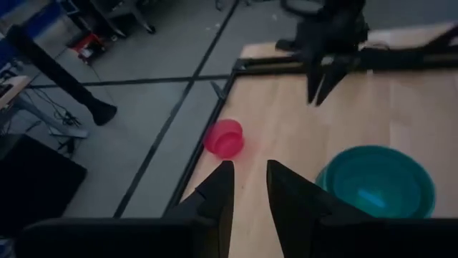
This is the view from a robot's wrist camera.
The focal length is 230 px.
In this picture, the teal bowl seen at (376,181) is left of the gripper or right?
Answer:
right
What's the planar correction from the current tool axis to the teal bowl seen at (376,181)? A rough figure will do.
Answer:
right 24 cm, then down 16 cm
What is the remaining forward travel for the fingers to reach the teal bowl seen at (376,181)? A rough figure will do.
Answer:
25 cm
